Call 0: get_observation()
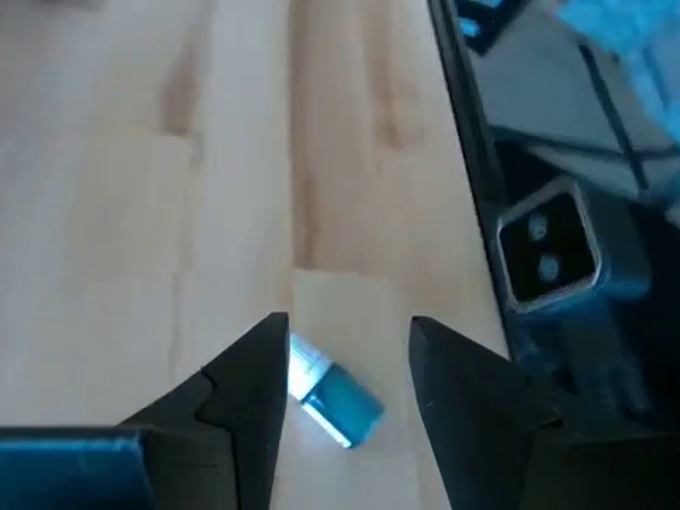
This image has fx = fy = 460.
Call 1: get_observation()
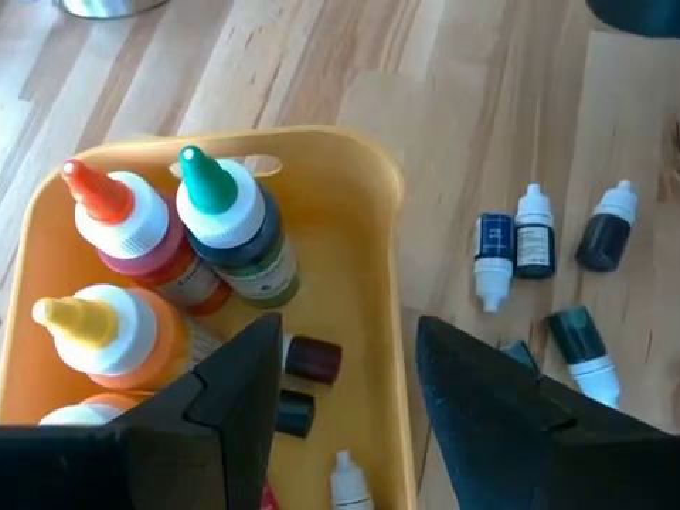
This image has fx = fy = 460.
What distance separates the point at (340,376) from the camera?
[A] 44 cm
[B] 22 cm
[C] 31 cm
B
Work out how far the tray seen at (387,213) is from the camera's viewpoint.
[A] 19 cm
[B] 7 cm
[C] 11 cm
A
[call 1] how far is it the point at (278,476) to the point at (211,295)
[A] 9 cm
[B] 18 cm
A
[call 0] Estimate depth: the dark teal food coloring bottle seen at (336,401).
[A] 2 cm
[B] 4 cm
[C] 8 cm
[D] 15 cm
D
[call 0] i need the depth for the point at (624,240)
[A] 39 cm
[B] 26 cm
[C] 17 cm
C
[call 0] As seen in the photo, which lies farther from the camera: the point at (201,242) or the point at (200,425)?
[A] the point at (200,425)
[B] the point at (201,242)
B
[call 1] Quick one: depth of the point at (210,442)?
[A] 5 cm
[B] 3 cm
A
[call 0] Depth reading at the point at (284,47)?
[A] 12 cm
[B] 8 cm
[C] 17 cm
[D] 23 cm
D
